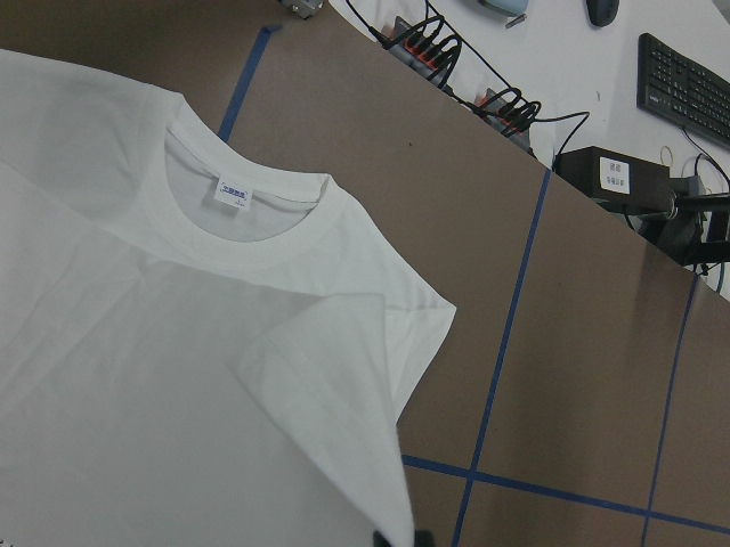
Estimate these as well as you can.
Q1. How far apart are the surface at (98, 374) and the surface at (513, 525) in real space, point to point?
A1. 51.8 centimetres.

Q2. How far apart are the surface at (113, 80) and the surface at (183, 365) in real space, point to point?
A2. 23.2 centimetres.

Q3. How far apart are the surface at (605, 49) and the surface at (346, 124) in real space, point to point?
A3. 66.2 centimetres.

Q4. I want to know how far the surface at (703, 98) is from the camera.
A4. 110.6 centimetres.

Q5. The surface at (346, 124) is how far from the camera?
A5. 53.2 centimetres.

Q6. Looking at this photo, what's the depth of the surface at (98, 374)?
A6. 40.3 centimetres.

